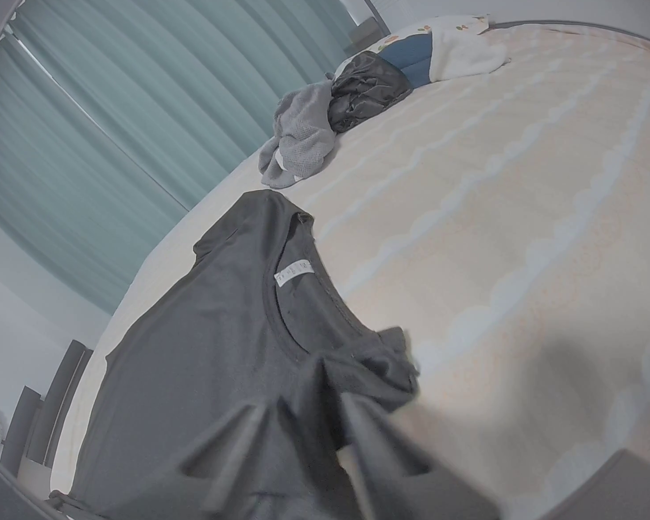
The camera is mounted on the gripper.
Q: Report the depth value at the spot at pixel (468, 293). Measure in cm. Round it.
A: The spot at pixel (468, 293) sits about 11 centimeters away.
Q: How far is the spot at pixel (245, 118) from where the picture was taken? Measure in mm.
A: The camera is 1322 millimeters from the spot at pixel (245, 118).
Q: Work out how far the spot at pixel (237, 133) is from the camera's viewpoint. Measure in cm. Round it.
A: 136 centimeters.
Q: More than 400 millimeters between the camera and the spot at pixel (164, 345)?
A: no
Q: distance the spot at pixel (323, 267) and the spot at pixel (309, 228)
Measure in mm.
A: I get 67 millimeters.
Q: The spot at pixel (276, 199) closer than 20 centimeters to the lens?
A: no
